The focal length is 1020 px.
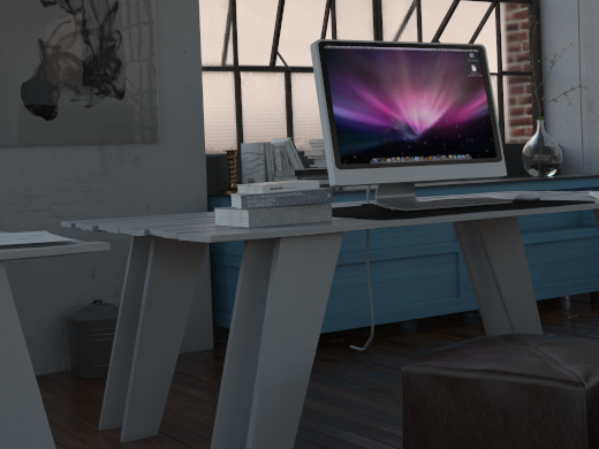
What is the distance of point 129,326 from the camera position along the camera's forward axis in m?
3.47

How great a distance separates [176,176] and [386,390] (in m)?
1.50

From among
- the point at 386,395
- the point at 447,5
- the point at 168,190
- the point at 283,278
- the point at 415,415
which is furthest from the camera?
the point at 447,5

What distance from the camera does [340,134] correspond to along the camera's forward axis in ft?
10.6

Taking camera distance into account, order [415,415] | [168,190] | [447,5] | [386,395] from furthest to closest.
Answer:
[447,5], [168,190], [386,395], [415,415]

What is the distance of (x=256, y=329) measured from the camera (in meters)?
2.84

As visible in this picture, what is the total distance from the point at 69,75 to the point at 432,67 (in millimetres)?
1733

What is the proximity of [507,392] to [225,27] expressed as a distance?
339 cm

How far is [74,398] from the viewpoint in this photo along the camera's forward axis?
392 cm

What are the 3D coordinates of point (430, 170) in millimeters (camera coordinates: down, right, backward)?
(-178, 434, -3384)

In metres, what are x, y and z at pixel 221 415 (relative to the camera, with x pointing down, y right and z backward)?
(0.51, -0.21, -2.80)

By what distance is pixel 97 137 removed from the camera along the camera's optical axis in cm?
448

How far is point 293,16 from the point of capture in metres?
5.46

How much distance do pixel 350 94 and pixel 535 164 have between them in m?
2.74

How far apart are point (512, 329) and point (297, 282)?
1.76m

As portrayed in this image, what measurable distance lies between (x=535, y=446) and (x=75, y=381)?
8.23 feet

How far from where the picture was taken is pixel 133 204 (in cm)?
460

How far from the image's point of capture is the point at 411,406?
7.69 feet

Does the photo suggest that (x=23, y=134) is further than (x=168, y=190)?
No

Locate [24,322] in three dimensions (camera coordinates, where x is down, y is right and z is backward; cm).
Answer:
(41, -116, -436)

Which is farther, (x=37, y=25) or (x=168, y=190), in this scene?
(x=168, y=190)

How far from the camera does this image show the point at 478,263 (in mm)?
4299
